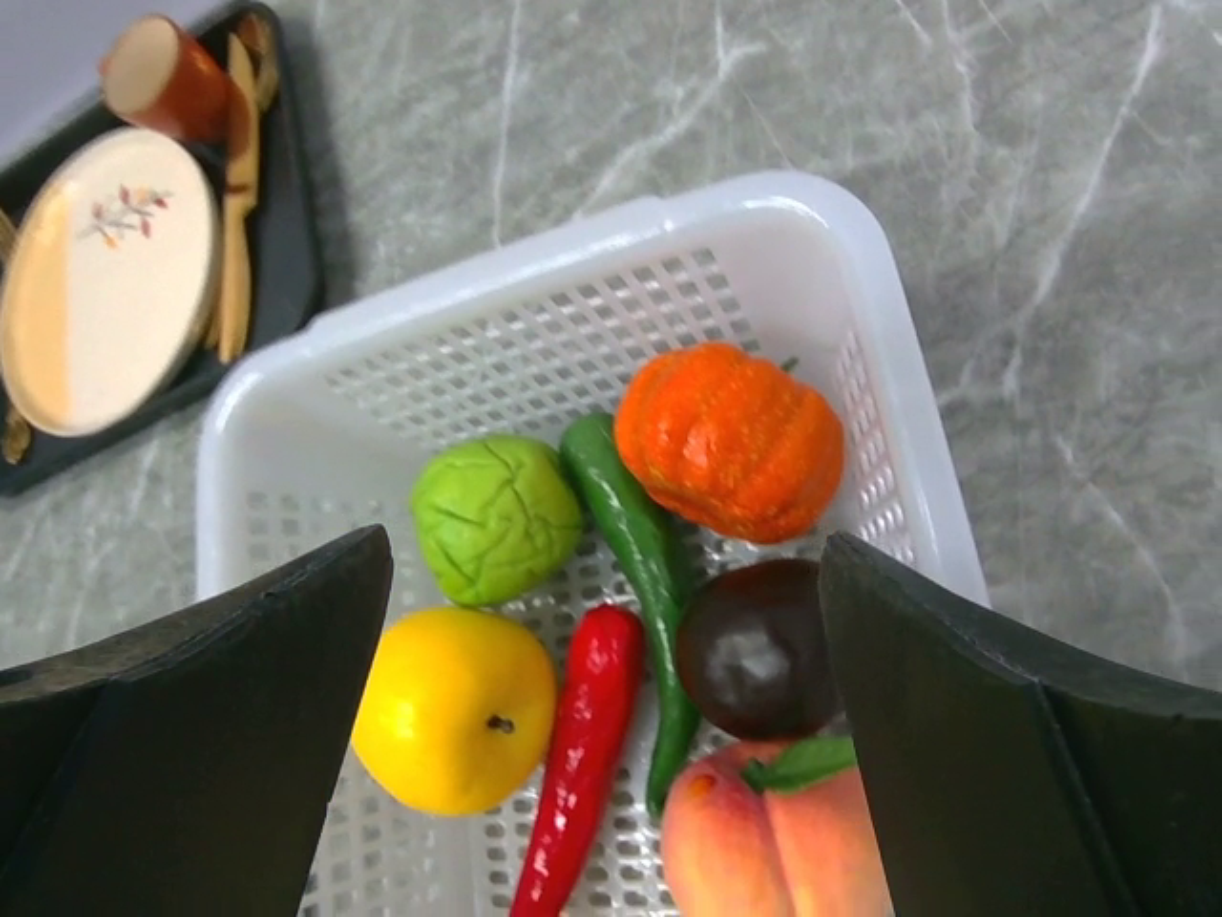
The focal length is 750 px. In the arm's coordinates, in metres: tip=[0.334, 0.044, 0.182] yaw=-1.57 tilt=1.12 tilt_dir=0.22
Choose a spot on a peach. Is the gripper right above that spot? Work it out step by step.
Peach: pixel (745, 851)
Spot straight below the gripper: (752, 570)
Error right in the picture ≈ 0.001 m
Error up in the picture ≈ -0.083 m
Picture right, in the arm's axes = (cos(yaw), sin(yaw)) = (cos(-1.57), sin(-1.57)) = (0.001, -1.000)
Picture up, in the arm's axes = (-sin(yaw), cos(yaw)) = (1.000, 0.001)
Move = error right * picture right + error up * picture up = 0.001 * (0.001, -1.000) + (-0.083) * (1.000, 0.001) = (-0.083, -0.001) m
New position = tip + move = (0.334, 0.044) + (-0.083, -0.001) = (0.251, 0.043) m
Distance to move = sqrt((-0.083)^2 + (-0.001)^2) = 0.083 m
Lined up (within 0.02 m)? 0.083 >= 0.02, so no
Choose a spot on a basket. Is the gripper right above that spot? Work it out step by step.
Basket: pixel (520, 339)
Spot straight below the gripper: (752, 570)
Error right in the picture ≈ -0.079 m
Error up in the picture ≈ 0.085 m
Picture right, in the arm's axes = (cos(yaw), sin(yaw)) = (cos(-1.57), sin(-1.57)) = (0.001, -1.000)
Picture up, in the arm's axes = (-sin(yaw), cos(yaw)) = (1.000, 0.001)
Move = error right * picture right + error up * picture up = -0.079 * (0.001, -1.000) + 0.085 * (1.000, 0.001) = (0.085, 0.079) m
New position = tip + move = (0.334, 0.044) + (0.085, 0.079) = (0.419, 0.123) m
Distance to move = sqrt(0.085^2 + 0.079^2) = 0.116 m
Lined up (within 0.02 m)? 0.116 >= 0.02, so no
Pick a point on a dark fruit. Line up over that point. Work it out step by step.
Dark fruit: pixel (753, 648)
Spot straight below the gripper: (752, 570)
Error right in the picture ≈ 0.002 m
Error up in the picture ≈ -0.025 m
Picture right, in the arm's axes = (cos(yaw), sin(yaw)) = (cos(-1.57), sin(-1.57)) = (0.001, -1.000)
Picture up, in the arm's axes = (-sin(yaw), cos(yaw)) = (1.000, 0.001)
Move = error right * picture right + error up * picture up = 0.002 * (0.001, -1.000) + (-0.025) * (1.000, 0.001) = (-0.025, -0.002) m
New position = tip + move = (0.334, 0.044) + (-0.025, -0.002) = (0.309, 0.042) m
Distance to move = sqrt((-0.025)^2 + (-0.002)^2) = 0.025 m
Already lined up (within 0.02 m)? 0.025 >= 0.02, so no
